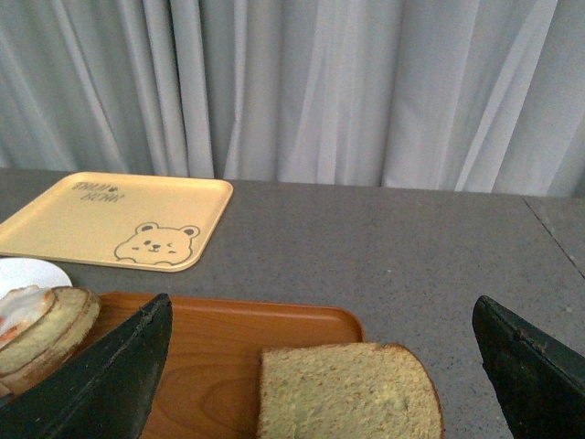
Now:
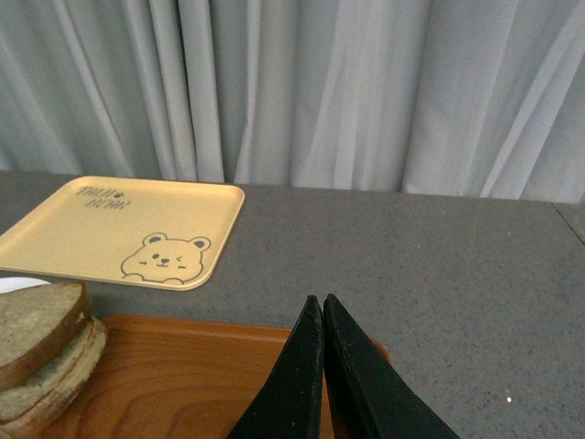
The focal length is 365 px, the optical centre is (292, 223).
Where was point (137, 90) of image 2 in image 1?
[132, 89]
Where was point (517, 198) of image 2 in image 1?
[489, 191]
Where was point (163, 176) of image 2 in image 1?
[155, 172]
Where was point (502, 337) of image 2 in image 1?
[467, 310]
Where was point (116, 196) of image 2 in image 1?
[110, 190]
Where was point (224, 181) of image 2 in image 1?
[214, 176]
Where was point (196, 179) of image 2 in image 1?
[188, 175]
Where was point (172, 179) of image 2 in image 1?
[164, 175]
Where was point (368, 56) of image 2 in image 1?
[347, 57]
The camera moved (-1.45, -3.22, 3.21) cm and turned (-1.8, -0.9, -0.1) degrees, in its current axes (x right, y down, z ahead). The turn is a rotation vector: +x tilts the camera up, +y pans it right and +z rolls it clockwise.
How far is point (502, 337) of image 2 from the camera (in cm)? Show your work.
Same point in image 1: (467, 310)
Lens distortion: small
Without the rotation = (467, 310) rotated by (1.8, 0.9, 0.1) degrees = (473, 299)
Shift in y = 299 - 337 = -38 px
Pixels from centre = 299 - 223 = 76 px
Depth = (focal length · move down - pixels from centre · move ahead) / shift = (365 · (-3.22) - 76 · 3.21) / (-38) = (-1175.3 - 243.96) / (-38) = -1419.26 / (-38) = 37.3 cm
